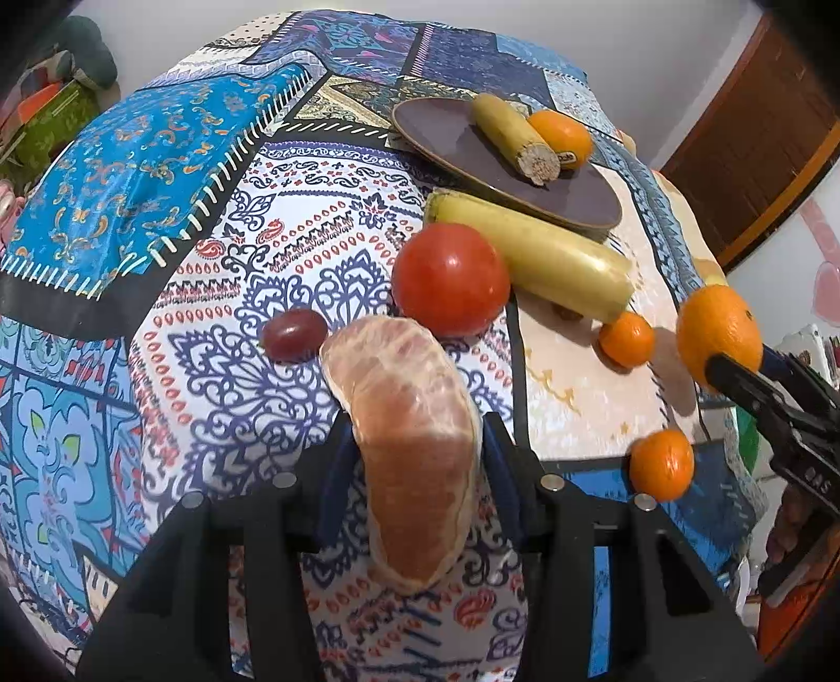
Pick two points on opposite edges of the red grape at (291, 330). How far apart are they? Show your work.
True span ~ 2.2 cm
Edges: (283, 311), (306, 361)
Apparent span = sqrt((306 - 283)**2 + (361 - 311)**2) = 55 px
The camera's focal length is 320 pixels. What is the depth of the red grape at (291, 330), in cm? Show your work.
Distance = focal length * true span / apparent span = 320 * 2.2 / 55 = 12.8 cm
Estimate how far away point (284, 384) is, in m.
0.118
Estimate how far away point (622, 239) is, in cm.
22.1
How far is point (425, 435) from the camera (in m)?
0.094
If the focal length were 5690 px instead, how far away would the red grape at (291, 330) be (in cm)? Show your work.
Distance = focal length * true span / apparent span = 5690 * 2.2 / 55 = 227.6 cm
